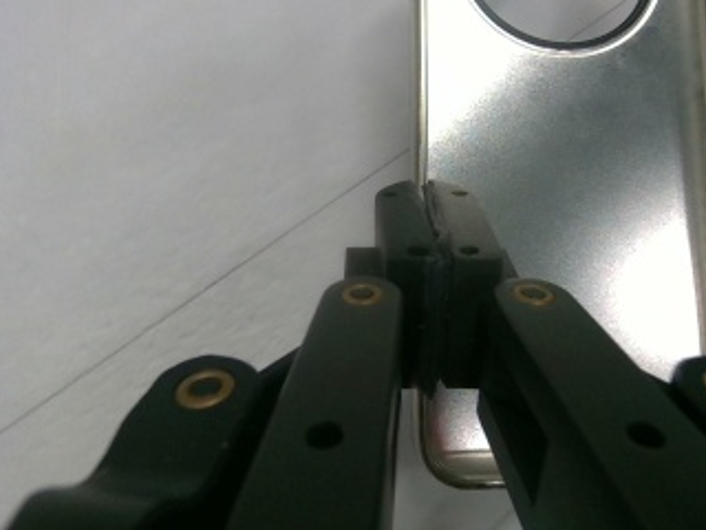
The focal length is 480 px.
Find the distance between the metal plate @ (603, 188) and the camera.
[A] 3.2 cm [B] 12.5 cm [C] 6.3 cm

[B]

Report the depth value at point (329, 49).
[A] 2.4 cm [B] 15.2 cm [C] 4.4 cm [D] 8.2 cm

[B]

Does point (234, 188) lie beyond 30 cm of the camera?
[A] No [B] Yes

[A]

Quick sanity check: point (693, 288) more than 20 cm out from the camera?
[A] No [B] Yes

[A]

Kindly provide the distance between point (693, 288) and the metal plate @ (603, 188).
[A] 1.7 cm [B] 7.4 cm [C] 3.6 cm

[C]

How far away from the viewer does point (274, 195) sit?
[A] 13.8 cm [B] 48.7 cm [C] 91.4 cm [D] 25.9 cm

[A]

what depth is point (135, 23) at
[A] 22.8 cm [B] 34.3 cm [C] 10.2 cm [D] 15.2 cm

[D]

